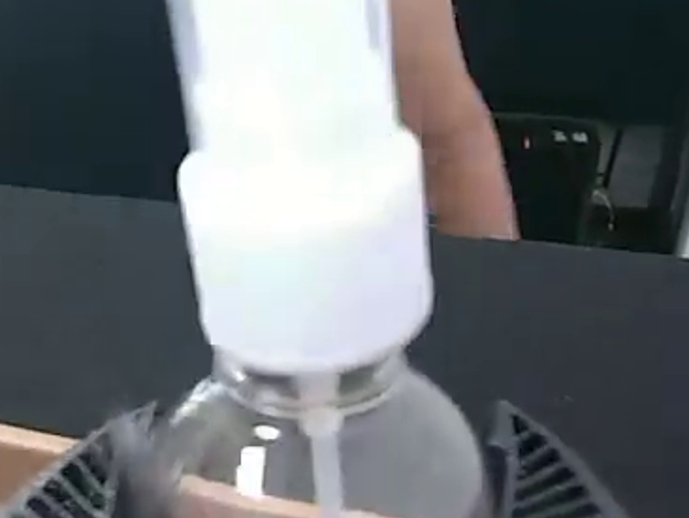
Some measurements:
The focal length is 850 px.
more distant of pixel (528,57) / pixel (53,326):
pixel (528,57)
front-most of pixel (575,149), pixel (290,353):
pixel (290,353)
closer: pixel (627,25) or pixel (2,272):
pixel (2,272)
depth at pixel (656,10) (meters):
1.71
